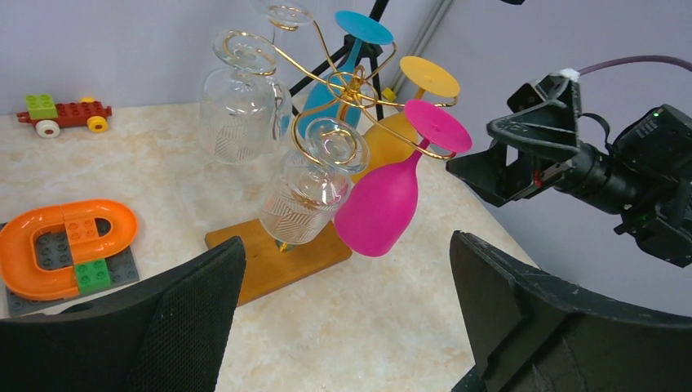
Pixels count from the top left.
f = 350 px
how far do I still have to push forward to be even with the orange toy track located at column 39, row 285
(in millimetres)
97 millimetres
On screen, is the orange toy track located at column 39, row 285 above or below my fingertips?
below
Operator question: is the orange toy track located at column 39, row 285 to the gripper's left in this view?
yes
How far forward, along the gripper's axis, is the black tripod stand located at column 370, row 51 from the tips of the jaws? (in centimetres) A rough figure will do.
35 centimetres
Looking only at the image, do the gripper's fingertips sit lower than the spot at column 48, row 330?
no
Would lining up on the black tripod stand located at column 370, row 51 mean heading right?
yes
